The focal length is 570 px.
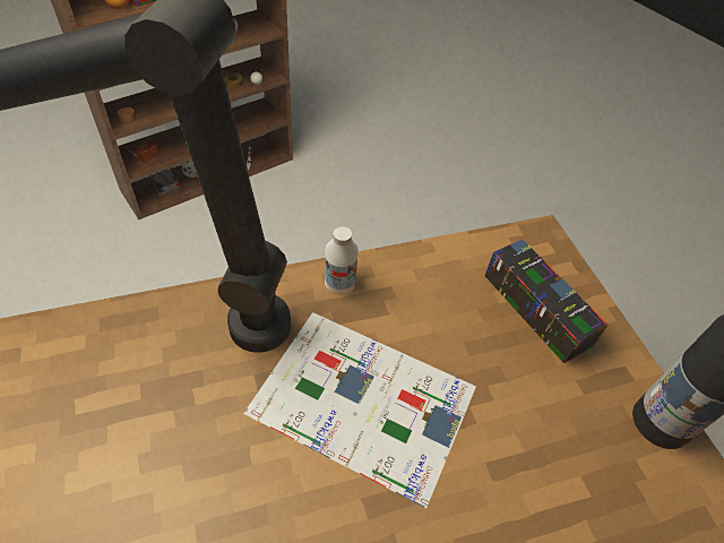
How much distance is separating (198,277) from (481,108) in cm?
145.7

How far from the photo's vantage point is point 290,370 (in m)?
0.899

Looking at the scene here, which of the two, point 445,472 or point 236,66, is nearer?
point 445,472

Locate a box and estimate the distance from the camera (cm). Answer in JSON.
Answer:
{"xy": [544, 300], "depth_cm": 93.3}

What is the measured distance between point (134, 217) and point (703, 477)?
5.857 feet

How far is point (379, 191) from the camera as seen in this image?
2124 mm

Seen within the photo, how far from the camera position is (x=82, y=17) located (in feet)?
4.807

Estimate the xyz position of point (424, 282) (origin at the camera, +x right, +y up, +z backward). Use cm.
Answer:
(11.4, -1.9, -102.9)

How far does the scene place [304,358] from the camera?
3.002 feet

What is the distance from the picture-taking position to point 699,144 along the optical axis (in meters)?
2.434

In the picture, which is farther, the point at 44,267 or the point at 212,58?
the point at 44,267

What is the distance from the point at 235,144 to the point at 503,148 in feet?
6.130

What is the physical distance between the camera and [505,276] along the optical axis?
99.1 cm

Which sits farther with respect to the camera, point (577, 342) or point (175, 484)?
point (577, 342)

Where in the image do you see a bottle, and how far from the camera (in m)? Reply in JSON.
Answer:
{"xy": [341, 263], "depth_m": 0.932}

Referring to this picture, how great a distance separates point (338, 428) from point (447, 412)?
0.168 metres

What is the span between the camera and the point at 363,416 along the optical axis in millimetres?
857

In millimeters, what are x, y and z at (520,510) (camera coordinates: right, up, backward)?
(220, -331, -784)

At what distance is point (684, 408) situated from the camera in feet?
2.546
